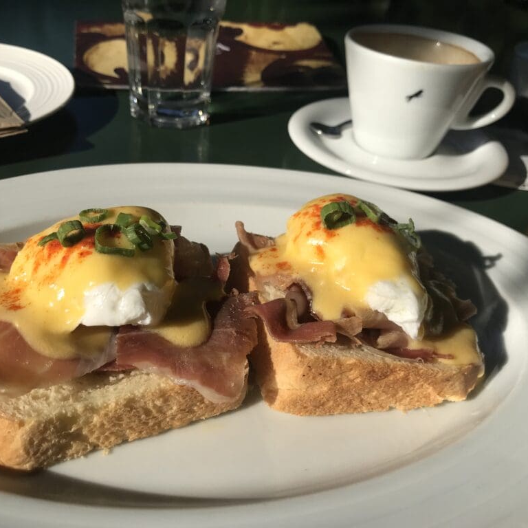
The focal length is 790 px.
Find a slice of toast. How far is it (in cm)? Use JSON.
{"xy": [80, 416], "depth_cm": 30.5}
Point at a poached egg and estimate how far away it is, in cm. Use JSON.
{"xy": [82, 288], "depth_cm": 29.8}
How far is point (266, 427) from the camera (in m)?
0.326
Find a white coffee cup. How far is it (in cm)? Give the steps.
Pixel: (416, 88)
Endpoints: (348, 88), (511, 85)
Size in pixels = sqrt((511 - 348)**2 + (88 - 85)**2) = 163 px
Real size ~ 9.8 cm
Distance from the camera = focal length * real size / size in pixels = 790 * 9.8 / 163 = 47.5 cm
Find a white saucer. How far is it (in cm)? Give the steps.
Pixel: (415, 175)
Endpoints: (291, 133), (502, 173)
Size in pixels = sqrt((502 - 291)**2 + (173 - 133)**2) = 215 px
Real size ~ 13.2 cm
Distance from the camera = focal length * real size / size in pixels = 790 * 13.2 / 215 = 48.5 cm
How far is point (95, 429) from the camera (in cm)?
30.8
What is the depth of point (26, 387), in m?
0.300
